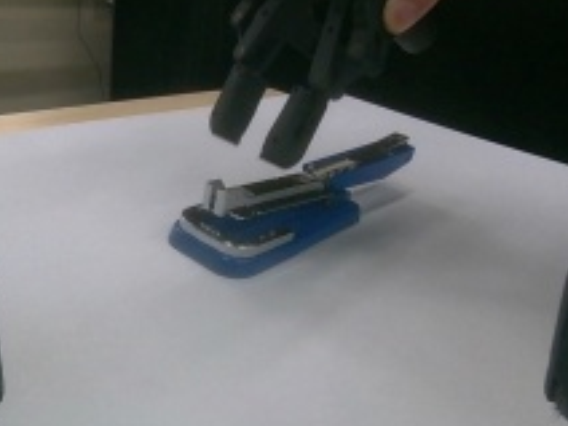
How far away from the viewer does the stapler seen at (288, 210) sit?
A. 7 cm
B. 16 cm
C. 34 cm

C

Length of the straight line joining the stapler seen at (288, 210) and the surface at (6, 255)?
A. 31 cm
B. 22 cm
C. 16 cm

C

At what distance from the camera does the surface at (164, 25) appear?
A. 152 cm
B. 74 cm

A

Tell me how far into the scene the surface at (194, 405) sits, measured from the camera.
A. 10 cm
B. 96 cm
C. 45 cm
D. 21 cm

D

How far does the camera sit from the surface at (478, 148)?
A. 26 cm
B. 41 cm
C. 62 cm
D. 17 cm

C

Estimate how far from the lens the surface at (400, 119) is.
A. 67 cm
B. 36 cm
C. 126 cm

A

